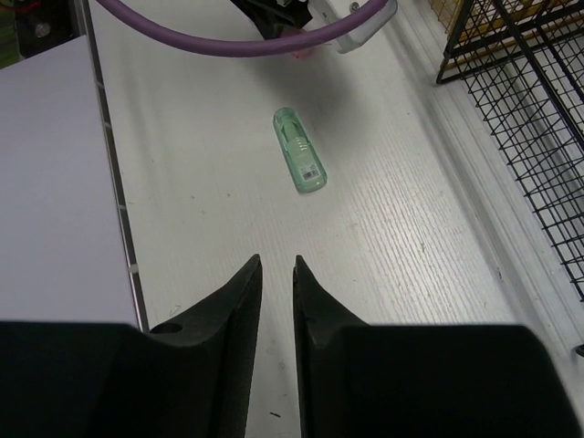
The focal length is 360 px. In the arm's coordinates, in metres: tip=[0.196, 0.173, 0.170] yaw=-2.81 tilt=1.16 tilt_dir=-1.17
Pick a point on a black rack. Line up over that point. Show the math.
Black rack: at (489, 55)
Where the gripper would land: (311, 293)
Gap right in the picture ≈ 0.162 m
Gap up in the picture ≈ 0.210 m
Picture right, in the arm's axes = (cos(yaw), sin(yaw)) = (cos(-2.81), sin(-2.81)) = (-0.946, -0.326)
Picture up, in the arm's axes = (-sin(yaw), cos(yaw)) = (0.326, -0.946)
Move = gap right × picture right + gap up × picture up = 0.162 × (-0.946, -0.326) + 0.210 × (0.326, -0.946) = (-0.085, -0.251) m
Target = tip + move = (0.196, 0.173) + (-0.085, -0.251) = (0.111, -0.078) m
Length of the move = √((-0.085)² + (-0.251)²) = 0.265 m
Lined up already (within 0.02 m)? 0.265 ≥ 0.02, so no
